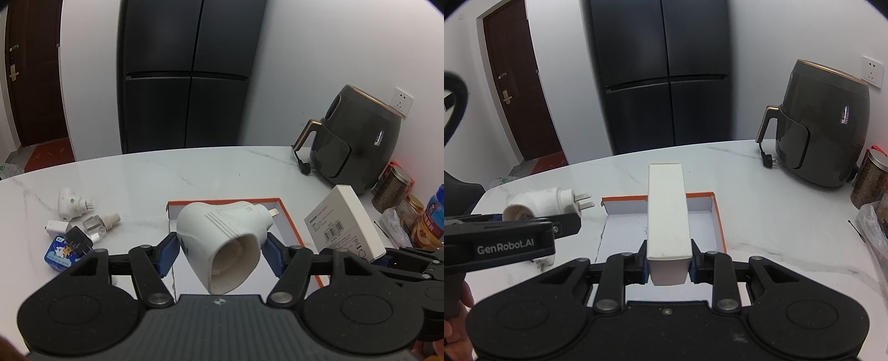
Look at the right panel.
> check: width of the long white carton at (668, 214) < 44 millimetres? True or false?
true
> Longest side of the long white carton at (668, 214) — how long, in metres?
approx. 0.079 metres
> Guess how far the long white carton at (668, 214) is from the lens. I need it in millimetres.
approx. 113 millimetres
